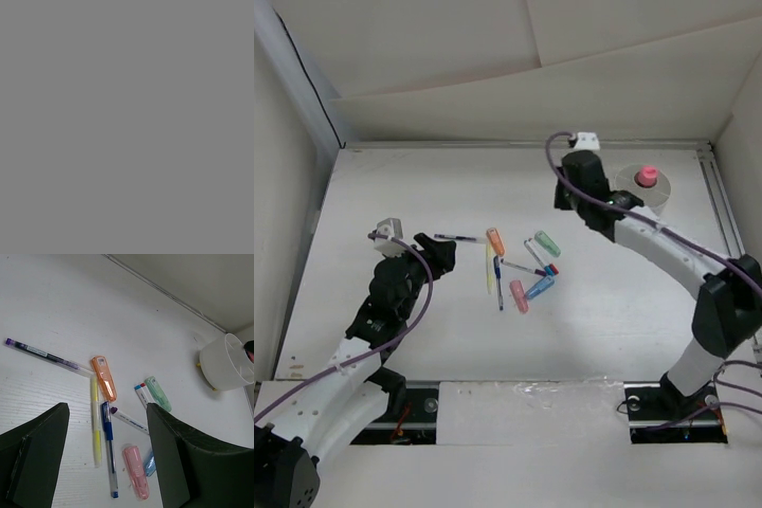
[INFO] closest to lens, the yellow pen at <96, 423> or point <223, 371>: the yellow pen at <96, 423>
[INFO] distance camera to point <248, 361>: 54.0 centimetres
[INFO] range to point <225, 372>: 53.9 centimetres
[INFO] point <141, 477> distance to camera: 33.7 centimetres
